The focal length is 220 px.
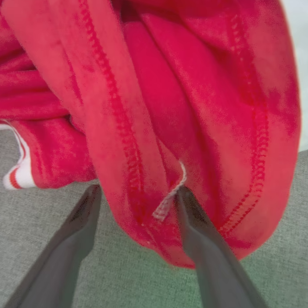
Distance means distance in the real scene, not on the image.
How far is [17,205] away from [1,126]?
50mm

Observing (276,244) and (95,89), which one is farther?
(276,244)

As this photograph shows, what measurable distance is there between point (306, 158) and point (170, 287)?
4.34 inches

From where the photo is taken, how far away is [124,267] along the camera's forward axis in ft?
0.378

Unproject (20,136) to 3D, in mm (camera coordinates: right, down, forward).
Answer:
(-69, -9, 109)

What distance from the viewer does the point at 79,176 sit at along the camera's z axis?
106 mm

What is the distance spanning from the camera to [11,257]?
113 mm

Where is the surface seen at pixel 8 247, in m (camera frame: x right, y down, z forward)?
(-0.080, 0.052, 0.114)

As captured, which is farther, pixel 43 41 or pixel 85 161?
pixel 85 161

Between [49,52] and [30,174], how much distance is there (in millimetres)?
55

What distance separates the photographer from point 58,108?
10.8cm

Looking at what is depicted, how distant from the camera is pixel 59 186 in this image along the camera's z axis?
0.104m

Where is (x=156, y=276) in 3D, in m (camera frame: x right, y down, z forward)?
(0.001, 0.064, 0.115)

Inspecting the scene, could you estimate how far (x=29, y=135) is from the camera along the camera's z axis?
107 mm

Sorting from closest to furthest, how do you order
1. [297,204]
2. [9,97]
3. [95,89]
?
[95,89], [9,97], [297,204]

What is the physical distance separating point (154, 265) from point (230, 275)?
6.1 centimetres

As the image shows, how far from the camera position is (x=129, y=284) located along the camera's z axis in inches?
4.45

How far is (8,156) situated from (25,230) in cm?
4.6

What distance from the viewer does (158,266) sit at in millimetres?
116

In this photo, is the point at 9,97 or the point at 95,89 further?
the point at 9,97

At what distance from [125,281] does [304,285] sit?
0.094 meters

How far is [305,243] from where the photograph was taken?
12.6 cm

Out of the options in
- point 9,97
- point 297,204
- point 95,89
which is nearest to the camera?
point 95,89
